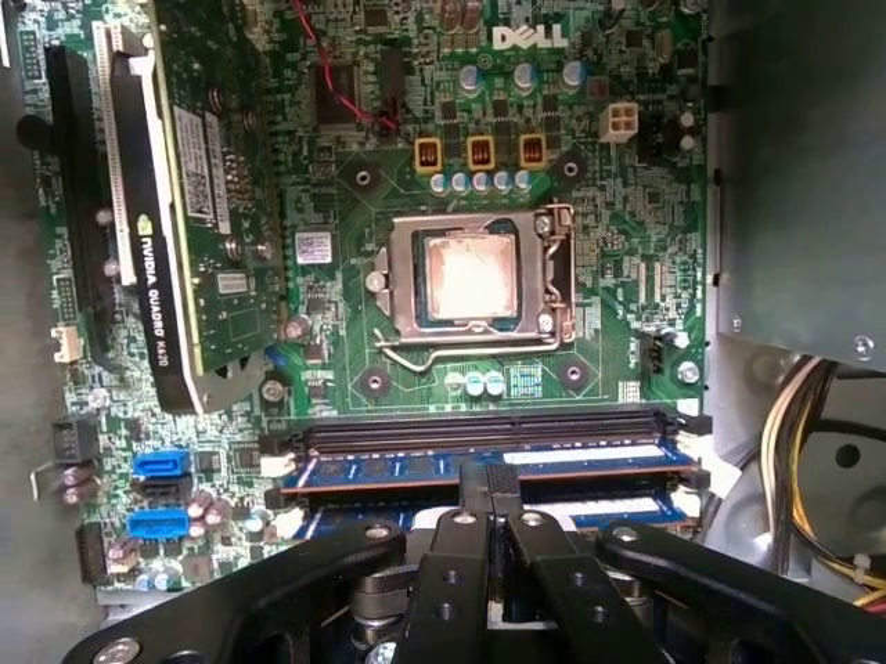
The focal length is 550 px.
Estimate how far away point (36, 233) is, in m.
0.199
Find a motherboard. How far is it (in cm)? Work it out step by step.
Location: (355, 210)
Edge pixels: (50, 295), (702, 295)
Apparent span = 702 - 50 = 652 px
Real span ≈ 24.4 cm
Distance from the camera = focal length * real span / apparent span = 550 * 24.4 / 652 = 20.6 cm
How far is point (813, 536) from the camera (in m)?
0.211
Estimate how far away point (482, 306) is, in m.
0.199
